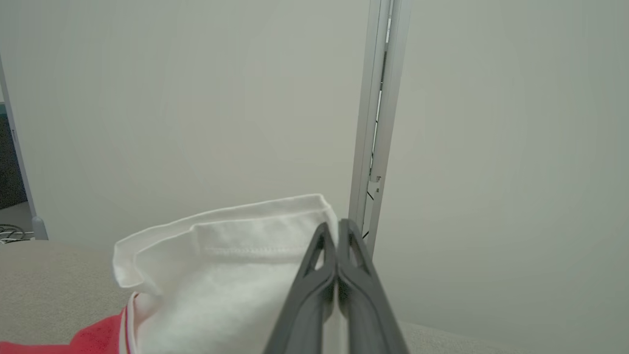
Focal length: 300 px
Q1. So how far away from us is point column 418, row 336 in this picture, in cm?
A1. 37.3

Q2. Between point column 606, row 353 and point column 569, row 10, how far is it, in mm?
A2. 675

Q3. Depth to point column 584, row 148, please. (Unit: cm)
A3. 50.1

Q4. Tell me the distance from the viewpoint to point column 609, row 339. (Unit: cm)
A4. 53.2

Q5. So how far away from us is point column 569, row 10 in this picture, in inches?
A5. 18.9

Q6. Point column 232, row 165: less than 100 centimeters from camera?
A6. Yep.

